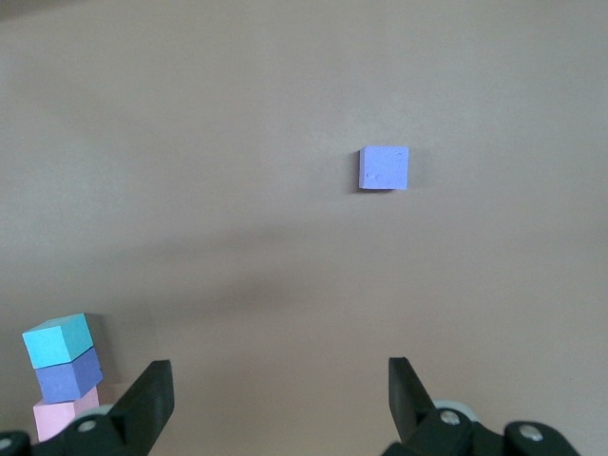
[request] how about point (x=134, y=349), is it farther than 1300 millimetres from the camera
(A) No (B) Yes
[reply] (A)
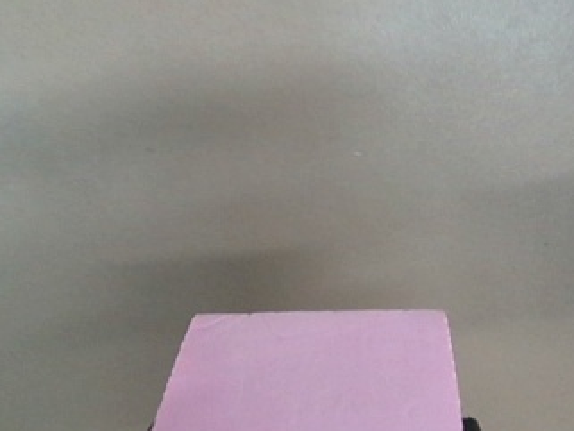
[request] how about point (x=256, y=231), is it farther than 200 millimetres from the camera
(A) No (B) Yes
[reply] (B)
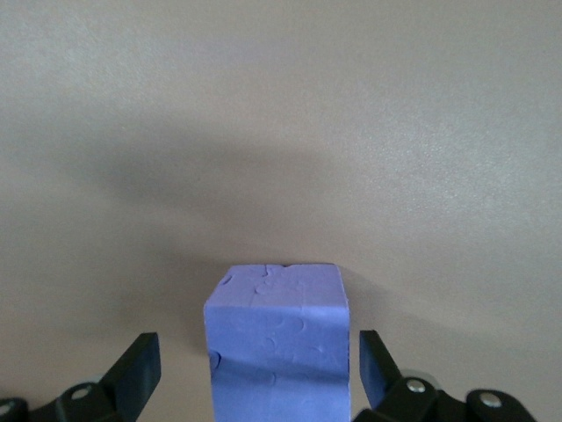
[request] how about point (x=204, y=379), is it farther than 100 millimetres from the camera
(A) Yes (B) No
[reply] (A)
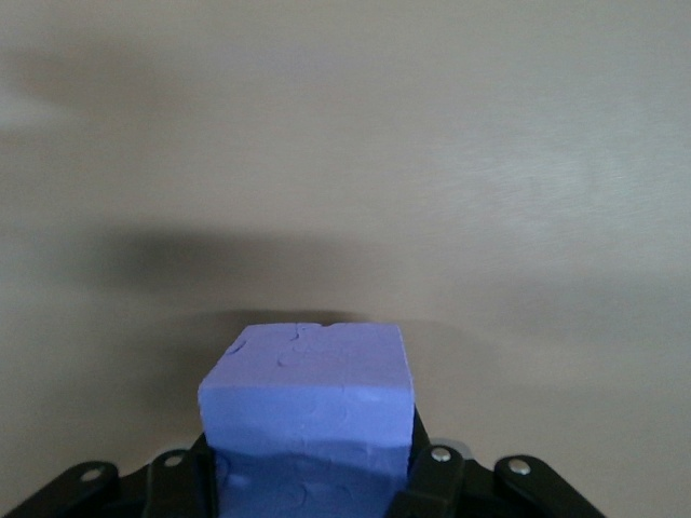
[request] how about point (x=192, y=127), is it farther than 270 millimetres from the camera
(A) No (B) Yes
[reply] (A)
